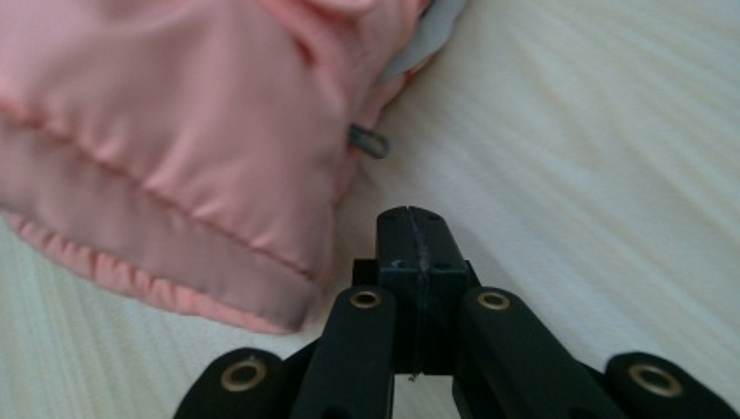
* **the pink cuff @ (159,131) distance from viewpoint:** 8 centimetres
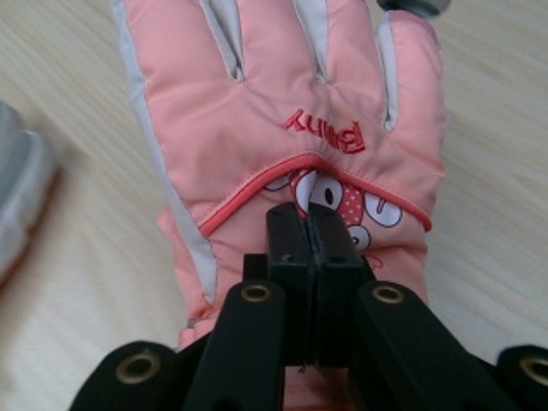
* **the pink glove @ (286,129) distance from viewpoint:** 10 centimetres
